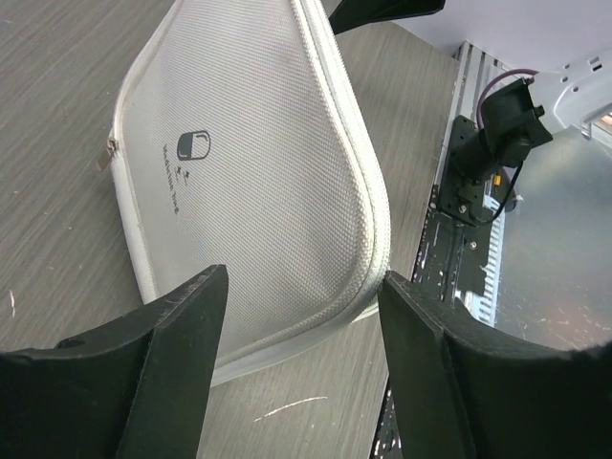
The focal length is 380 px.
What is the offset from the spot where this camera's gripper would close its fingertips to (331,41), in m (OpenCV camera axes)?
(0.013, -0.098, 0.010)

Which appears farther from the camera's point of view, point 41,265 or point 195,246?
point 41,265

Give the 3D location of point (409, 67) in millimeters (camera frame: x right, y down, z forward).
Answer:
(180, -284, 646)

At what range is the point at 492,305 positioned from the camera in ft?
1.66

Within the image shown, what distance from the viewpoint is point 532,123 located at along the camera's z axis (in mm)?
441

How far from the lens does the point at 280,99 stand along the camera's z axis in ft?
0.56

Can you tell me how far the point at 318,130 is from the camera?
0.506ft

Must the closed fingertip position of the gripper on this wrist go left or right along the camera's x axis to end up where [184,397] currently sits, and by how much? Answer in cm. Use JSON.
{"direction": "left", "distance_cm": 3.0}

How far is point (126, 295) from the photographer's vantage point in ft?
1.21

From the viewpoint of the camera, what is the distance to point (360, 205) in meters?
0.14

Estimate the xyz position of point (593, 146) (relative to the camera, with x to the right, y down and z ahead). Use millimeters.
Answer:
(568, -167, 732)

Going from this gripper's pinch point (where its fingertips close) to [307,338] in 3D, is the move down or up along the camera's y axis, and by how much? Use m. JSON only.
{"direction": "down", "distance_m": 0.028}

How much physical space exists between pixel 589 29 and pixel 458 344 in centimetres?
82.3

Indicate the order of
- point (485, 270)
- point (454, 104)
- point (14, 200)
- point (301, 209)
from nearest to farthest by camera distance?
point (301, 209), point (14, 200), point (485, 270), point (454, 104)

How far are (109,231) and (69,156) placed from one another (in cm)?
9.8

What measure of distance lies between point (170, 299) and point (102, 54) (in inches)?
18.90

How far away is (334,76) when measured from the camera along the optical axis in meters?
0.15

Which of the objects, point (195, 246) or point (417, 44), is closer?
point (195, 246)

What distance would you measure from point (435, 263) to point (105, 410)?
488 millimetres

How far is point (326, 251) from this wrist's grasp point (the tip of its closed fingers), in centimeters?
1.4

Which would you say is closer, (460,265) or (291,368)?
(291,368)

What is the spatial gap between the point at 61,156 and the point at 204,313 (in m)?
0.38

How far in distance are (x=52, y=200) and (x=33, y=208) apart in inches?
0.70

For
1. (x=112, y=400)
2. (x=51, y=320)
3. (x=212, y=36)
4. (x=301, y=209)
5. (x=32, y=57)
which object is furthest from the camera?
(x=32, y=57)

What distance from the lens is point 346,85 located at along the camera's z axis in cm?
15.3

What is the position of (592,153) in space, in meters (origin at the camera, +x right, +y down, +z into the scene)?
(0.558, -0.152, 0.722)

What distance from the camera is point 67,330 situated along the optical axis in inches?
13.39
